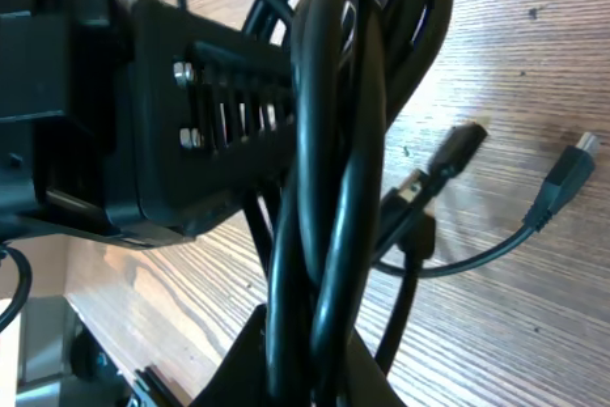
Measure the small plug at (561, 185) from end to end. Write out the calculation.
Actual size ≈ 5.3 cm
Edge pixels: (534, 227), (595, 135)
Size in the image = √((595 - 534)² + (227 - 135)²) = 110 px
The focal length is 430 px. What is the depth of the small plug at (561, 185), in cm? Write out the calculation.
Distance from the camera = focal length · actual size / size in the image = 430 · 5.3 / 110 = 20.7 cm
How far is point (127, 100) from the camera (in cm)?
11.7
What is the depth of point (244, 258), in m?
0.409
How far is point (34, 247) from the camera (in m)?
0.796
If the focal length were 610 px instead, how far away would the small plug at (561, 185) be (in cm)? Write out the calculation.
Distance from the camera = focal length · actual size / size in the image = 610 · 5.3 / 110 = 29.4 cm
